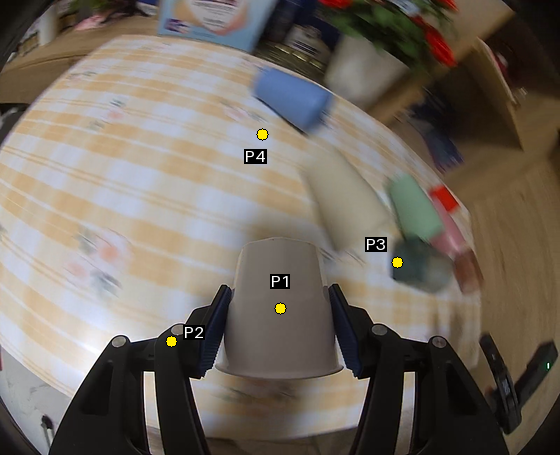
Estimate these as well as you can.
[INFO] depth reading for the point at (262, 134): 10.2in
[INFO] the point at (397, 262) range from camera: 10.2in
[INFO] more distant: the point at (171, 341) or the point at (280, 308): the point at (280, 308)
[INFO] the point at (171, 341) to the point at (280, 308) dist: 1.8in
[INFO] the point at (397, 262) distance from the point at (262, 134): 9.7in
